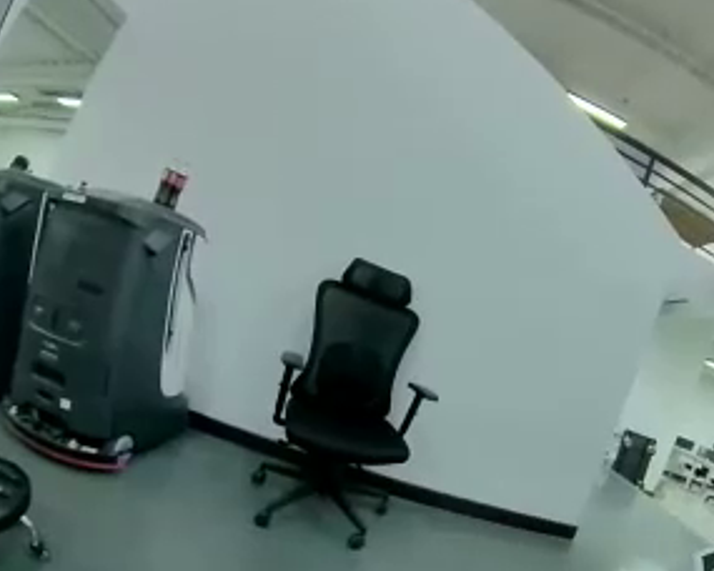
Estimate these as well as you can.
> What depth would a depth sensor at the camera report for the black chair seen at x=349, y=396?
Roughly 1.84 meters
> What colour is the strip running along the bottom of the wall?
The strip along the bottom of the wall is black.
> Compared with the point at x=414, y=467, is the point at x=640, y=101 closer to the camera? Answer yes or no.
No
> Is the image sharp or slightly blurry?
Slightly blurry.
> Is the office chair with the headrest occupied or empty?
The office chair with the headrest is empty.
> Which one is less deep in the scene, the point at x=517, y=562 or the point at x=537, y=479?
The point at x=517, y=562
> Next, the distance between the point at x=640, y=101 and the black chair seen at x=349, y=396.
Roughly 7.43 meters
